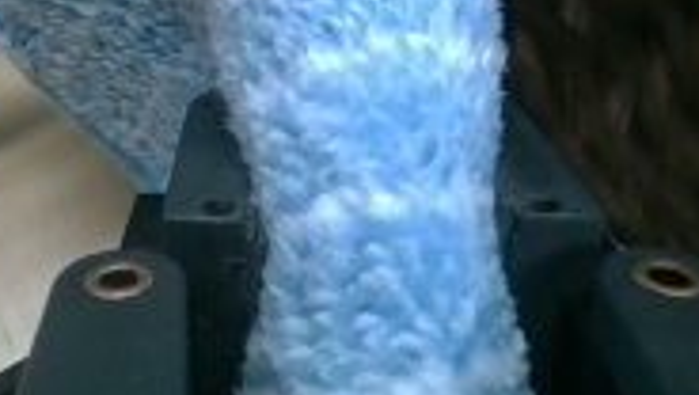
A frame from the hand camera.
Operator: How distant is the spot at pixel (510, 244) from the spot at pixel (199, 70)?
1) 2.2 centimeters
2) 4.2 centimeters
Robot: 2
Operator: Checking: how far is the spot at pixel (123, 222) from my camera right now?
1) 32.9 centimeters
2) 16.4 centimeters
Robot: 2
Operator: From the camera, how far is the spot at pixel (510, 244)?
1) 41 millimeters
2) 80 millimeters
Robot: 2
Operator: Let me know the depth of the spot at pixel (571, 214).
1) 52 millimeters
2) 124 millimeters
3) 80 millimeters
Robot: 3
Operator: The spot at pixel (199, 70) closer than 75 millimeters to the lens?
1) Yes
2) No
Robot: 2
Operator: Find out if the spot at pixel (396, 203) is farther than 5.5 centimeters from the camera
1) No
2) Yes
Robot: 2
